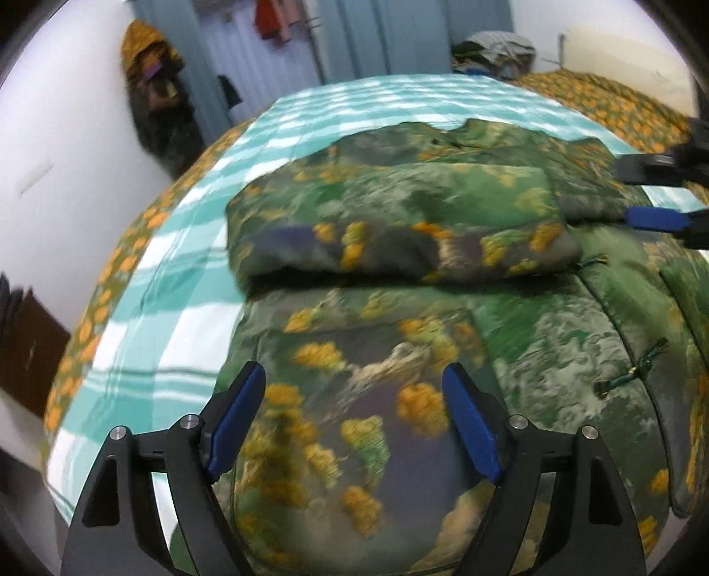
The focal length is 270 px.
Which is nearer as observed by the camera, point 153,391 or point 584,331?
point 584,331

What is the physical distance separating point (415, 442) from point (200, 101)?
273.1cm

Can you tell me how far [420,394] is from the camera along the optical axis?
0.119 meters

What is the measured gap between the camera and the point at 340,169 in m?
0.294

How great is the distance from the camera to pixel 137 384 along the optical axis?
18.7cm

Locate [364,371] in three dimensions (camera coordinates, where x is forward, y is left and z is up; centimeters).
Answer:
(13.4, -0.6, -4.0)

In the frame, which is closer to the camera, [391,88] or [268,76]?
[391,88]

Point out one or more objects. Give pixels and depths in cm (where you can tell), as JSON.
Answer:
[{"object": "large green jacket", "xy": [443, 337], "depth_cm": 13.7}, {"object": "white wall", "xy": [57, 146]}, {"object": "orange-flowered cover", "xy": [620, 102]}]

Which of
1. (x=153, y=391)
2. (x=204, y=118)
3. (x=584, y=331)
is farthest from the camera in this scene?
(x=204, y=118)

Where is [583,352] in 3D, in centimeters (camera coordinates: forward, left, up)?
(10.6, -12.5, -3.3)

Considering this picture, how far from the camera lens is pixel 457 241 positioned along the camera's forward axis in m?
0.159

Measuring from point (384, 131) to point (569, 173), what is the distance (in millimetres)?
275

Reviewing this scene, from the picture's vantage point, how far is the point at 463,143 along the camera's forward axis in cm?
33.1

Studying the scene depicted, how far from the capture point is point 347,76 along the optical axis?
202.6 centimetres

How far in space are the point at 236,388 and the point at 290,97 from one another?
1506 mm

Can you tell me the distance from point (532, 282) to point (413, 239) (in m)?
0.087

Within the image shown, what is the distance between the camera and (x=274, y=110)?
36.88 inches

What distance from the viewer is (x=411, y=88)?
825mm
